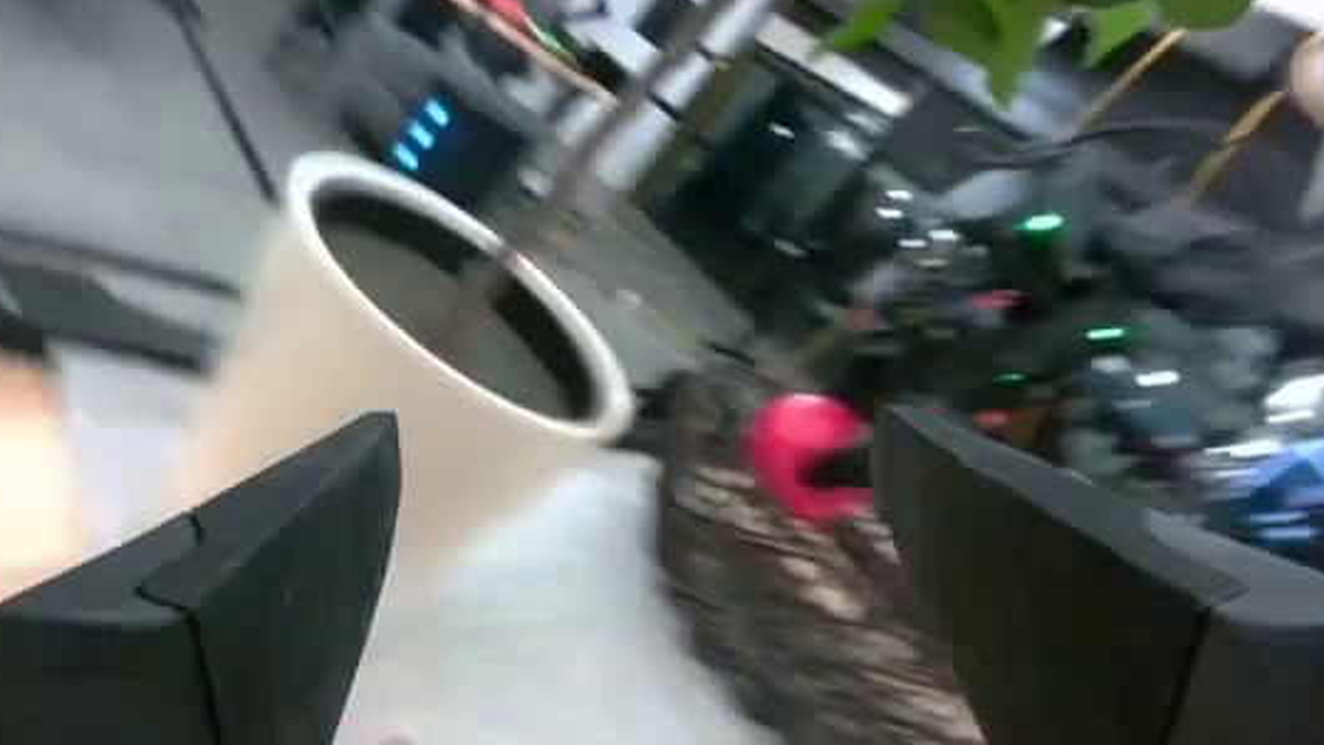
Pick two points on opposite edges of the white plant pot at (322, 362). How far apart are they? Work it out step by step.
Actual size ≈ 10.7 cm
Edges: (244, 314), (562, 469)
Size in the image = sqrt((562 - 244)^2 + (469 - 314)^2) = 354 px
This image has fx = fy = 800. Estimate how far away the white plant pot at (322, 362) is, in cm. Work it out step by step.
Depth = focal length * actual size / size in the image = 800 * 10.7 / 354 = 24.2 cm
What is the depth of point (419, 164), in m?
3.438
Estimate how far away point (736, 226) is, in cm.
475.2
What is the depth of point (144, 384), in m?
0.334
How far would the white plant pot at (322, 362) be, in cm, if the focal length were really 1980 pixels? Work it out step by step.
Depth = focal length * actual size / size in the image = 1980 * 10.7 / 354 = 59.8 cm
